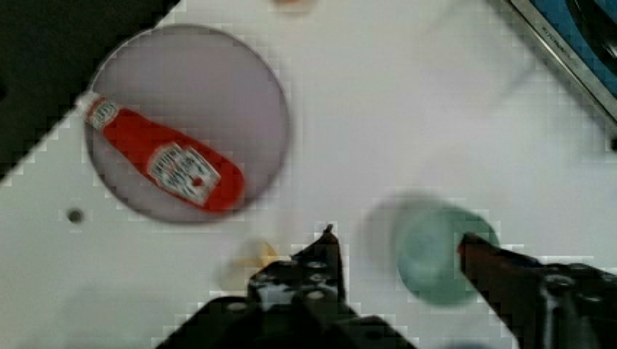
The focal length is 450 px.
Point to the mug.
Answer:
(437,252)

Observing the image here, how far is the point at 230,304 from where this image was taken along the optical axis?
102 mm

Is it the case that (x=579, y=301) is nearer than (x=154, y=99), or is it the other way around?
(x=579, y=301)

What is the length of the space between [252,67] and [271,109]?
54mm

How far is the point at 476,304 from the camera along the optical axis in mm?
567

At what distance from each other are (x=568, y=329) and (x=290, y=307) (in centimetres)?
6.2

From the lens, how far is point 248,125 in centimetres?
53.3

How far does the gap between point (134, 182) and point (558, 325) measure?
0.511 m

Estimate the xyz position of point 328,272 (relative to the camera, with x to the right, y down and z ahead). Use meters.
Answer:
(0.004, 0.029, 0.127)

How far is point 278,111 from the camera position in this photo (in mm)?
539

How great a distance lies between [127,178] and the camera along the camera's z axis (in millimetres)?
539

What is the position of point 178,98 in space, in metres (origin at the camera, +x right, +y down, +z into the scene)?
(-0.160, -0.083, 0.528)

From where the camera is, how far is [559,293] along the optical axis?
11.6 cm

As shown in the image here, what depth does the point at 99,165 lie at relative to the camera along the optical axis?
1.781 feet

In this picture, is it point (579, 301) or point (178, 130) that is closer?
point (579, 301)

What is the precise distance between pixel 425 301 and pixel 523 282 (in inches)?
18.23

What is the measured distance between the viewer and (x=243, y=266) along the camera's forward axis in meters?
0.553

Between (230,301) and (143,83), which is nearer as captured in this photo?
(230,301)
